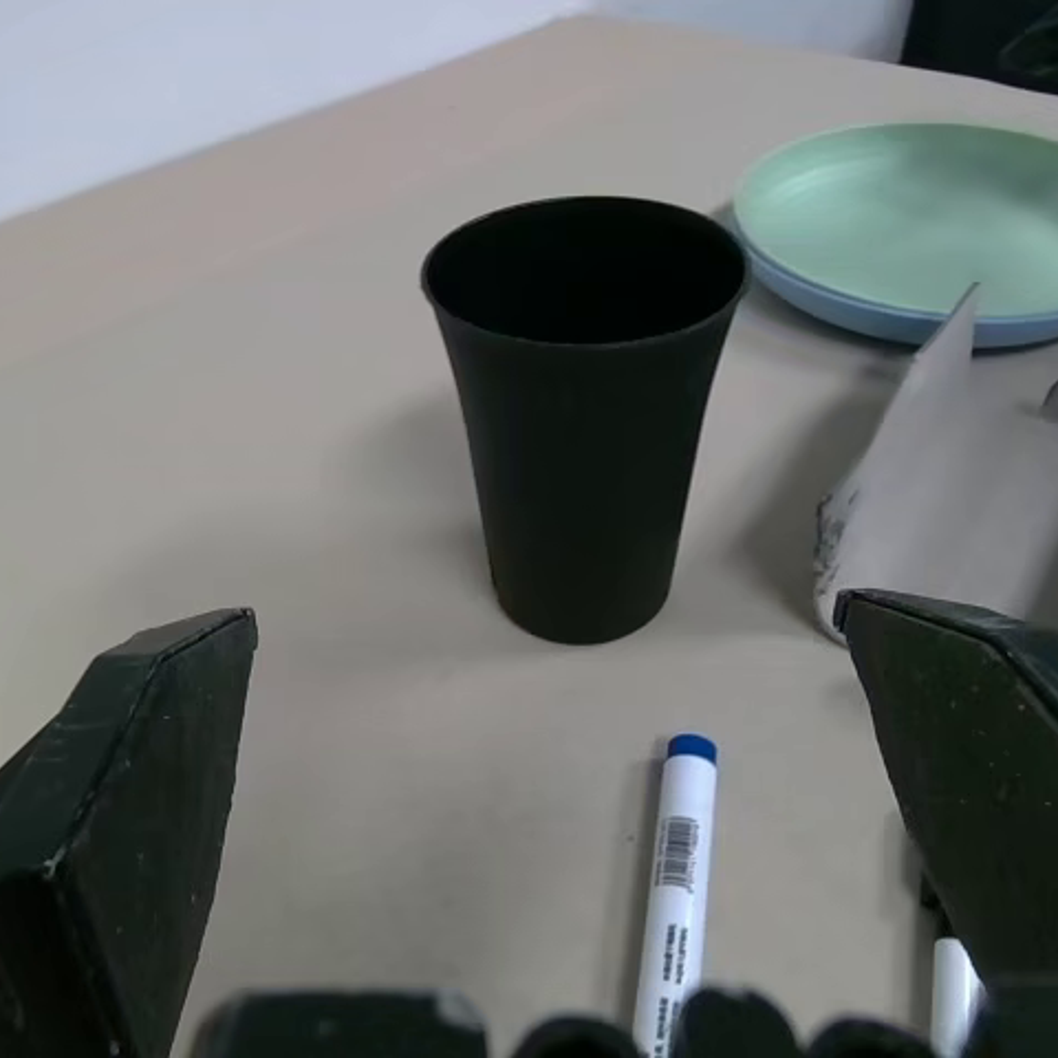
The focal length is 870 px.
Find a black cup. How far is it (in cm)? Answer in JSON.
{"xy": [580, 435], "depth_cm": 19.3}
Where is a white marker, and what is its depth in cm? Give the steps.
Position in the image: (673, 942)
Edges: (650, 893), (705, 899)
Apparent size = √((705 - 650)² + (899 - 893)²) = 55 px
Real size ≈ 1.1 cm
Depth = focal length · real size / apparent size = 870 · 1.1 / 55 = 17.4 cm
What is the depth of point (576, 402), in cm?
18.7
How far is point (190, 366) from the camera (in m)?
0.371
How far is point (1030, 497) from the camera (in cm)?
27.7
